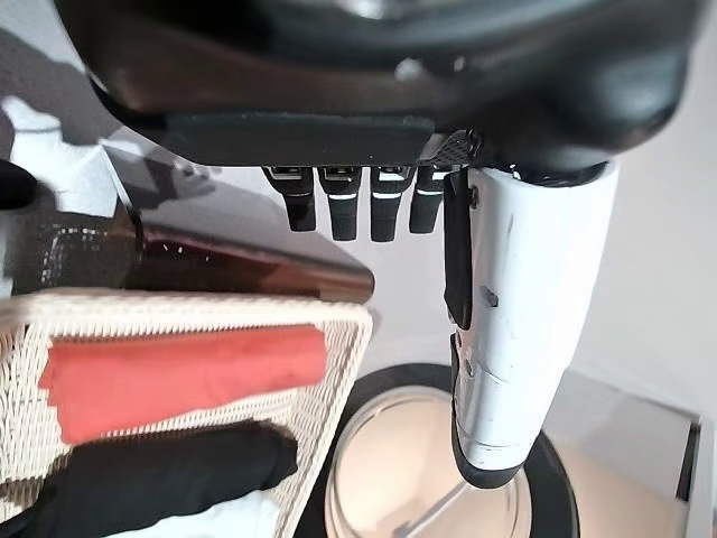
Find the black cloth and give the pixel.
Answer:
[157, 482]

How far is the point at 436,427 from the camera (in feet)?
1.821

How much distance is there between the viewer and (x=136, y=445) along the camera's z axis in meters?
0.317

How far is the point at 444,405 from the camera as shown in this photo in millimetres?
560

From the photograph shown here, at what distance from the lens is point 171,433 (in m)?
0.339

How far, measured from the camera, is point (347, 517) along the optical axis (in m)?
0.515

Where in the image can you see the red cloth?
[180,374]
